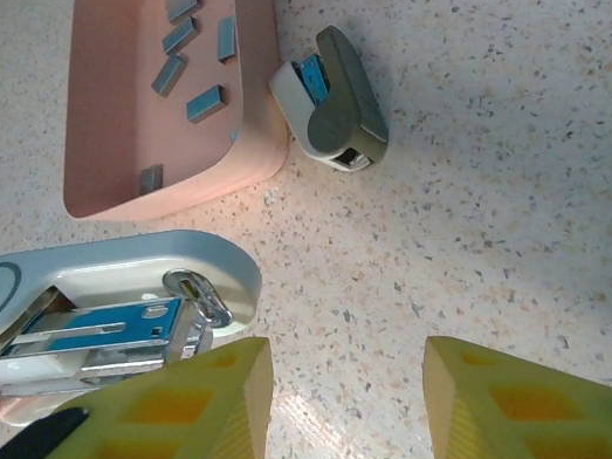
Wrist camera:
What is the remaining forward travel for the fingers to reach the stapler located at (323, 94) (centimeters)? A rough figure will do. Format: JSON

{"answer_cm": 13}

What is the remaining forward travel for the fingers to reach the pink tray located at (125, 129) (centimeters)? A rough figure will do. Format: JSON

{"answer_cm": 21}

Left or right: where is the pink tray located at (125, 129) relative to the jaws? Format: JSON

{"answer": "left"}

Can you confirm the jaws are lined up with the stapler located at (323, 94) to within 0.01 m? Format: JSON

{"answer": false}

